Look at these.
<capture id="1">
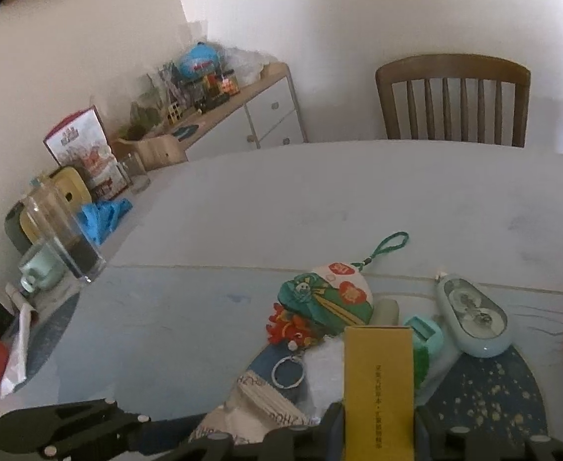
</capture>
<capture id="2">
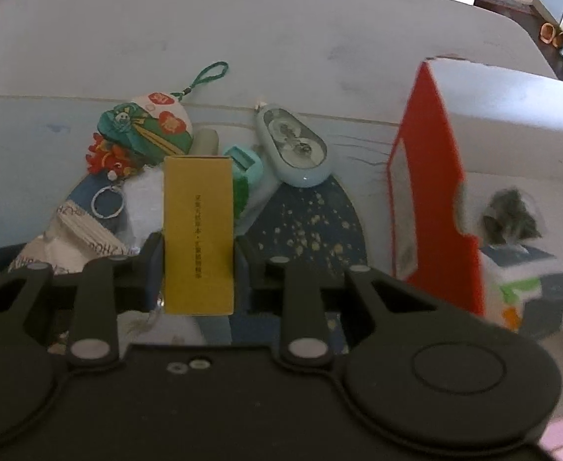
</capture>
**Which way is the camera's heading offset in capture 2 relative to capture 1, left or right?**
right

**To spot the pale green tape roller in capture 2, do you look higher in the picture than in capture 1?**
yes

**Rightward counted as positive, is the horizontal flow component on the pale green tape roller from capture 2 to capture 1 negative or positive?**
positive

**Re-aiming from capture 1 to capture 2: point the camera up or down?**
down

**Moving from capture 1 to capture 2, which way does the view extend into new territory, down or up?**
down

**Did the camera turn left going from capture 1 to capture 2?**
no

